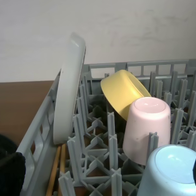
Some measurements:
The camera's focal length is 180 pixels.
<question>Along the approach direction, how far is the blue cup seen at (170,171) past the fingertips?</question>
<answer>4.8 cm</answer>
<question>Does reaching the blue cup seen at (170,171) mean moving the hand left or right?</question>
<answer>right</answer>
